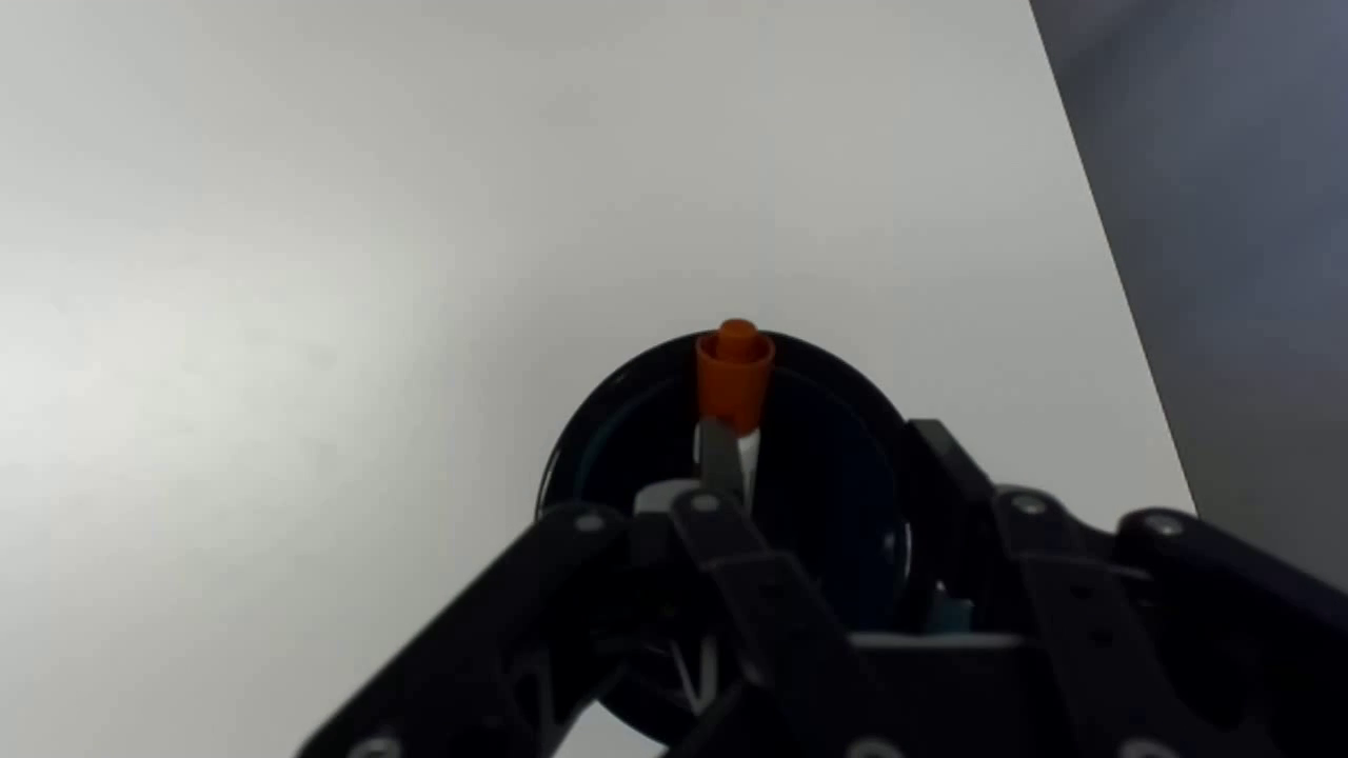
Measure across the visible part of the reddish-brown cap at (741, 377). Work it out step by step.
Physical span ≈ 1.7 cm
Edge pixels: (697, 377), (769, 377)
Span in the image = 769 - 697 = 72 px
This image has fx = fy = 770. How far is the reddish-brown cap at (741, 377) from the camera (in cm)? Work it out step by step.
Distance = focal length · physical span / span in the image = 770 · 1.7 / 72 = 18.2 cm
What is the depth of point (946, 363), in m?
0.312
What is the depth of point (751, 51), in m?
0.330
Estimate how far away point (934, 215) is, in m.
0.328
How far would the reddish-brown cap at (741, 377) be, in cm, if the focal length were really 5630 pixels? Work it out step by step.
Distance = focal length · physical span / span in the image = 5630 · 1.7 / 72 = 132.9 cm
